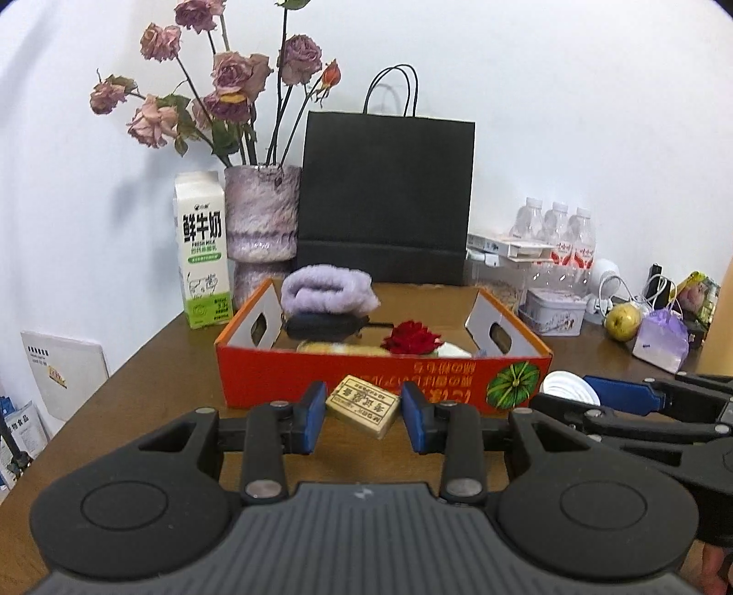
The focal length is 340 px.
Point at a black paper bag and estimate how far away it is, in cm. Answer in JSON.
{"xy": [385, 184], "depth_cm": 47.1}
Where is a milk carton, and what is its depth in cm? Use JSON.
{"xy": [199, 195], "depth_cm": 42.6}
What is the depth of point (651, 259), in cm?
61.5
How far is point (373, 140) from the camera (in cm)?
45.3
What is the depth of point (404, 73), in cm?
47.7
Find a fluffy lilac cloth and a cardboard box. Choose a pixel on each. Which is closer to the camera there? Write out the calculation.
Fluffy lilac cloth: at (319, 288), depth ~ 32.2 cm
Cardboard box: at (260, 366), depth ~ 29.0 cm
Comparison: 29.0 < 32.2
Answer: cardboard box
